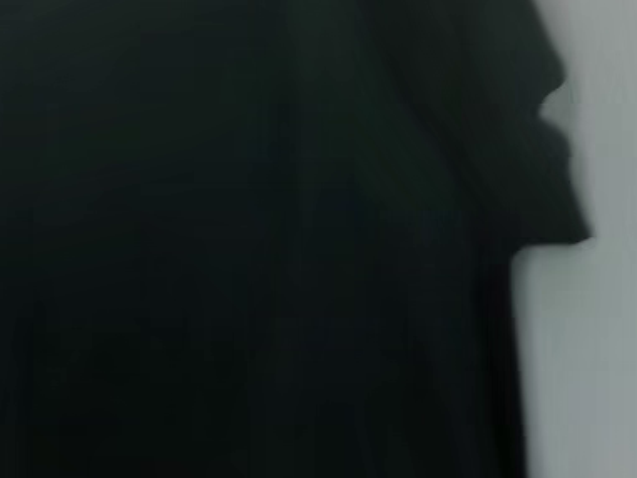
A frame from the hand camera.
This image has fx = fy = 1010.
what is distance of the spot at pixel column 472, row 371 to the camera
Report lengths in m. approximately 0.238 m
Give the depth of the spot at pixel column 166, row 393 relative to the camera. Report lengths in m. approximately 0.267 m
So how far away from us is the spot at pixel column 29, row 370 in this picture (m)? approximately 0.287 m
